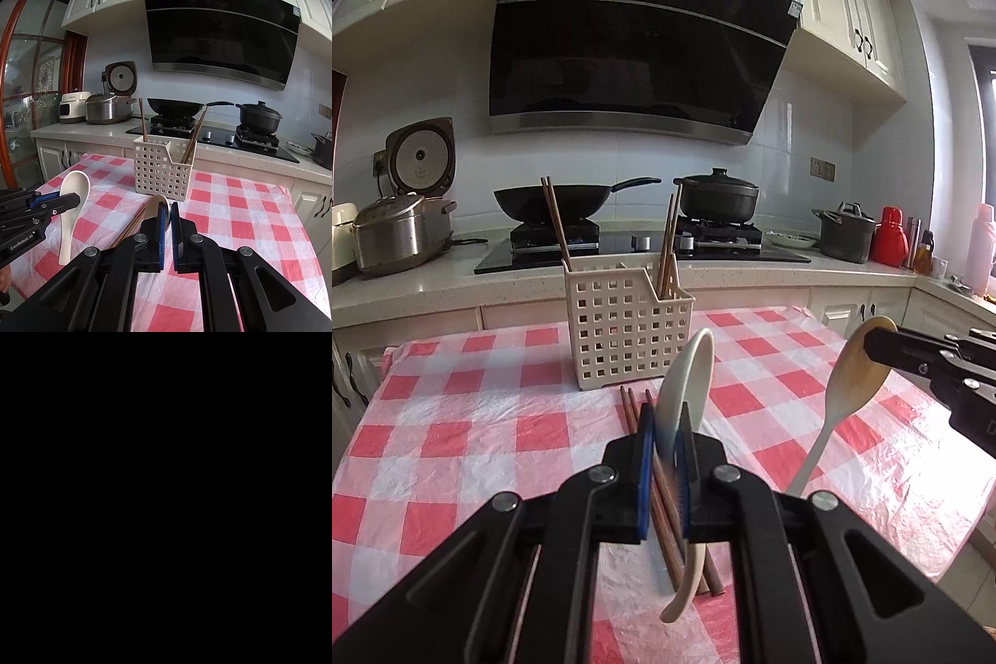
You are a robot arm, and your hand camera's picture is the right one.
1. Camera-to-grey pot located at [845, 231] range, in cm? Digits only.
86.8
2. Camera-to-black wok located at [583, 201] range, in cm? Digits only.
66.4
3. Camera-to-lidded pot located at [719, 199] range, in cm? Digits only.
77.3
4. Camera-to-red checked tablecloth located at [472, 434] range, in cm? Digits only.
28.2
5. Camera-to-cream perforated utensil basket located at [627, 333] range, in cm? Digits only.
36.4
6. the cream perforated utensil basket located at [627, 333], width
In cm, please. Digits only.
14.6
